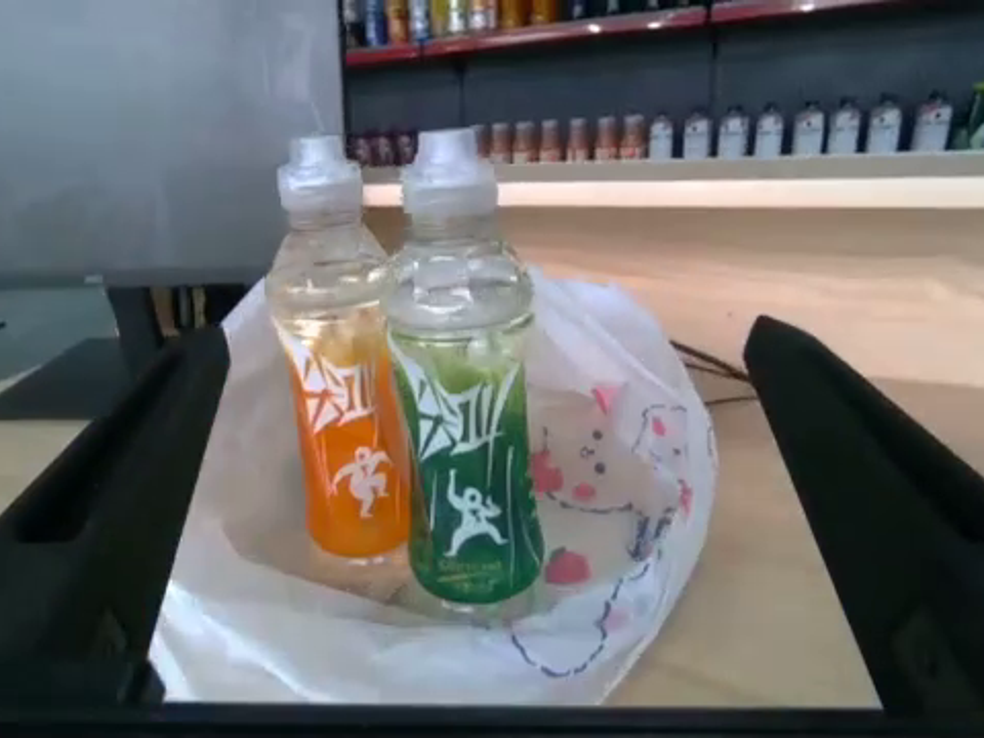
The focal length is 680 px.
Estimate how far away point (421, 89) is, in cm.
203.6
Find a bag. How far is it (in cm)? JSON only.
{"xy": [292, 626], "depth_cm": 29.6}
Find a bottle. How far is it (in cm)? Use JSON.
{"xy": [329, 283], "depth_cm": 31.1}
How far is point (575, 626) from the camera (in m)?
0.292
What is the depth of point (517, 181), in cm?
52.8
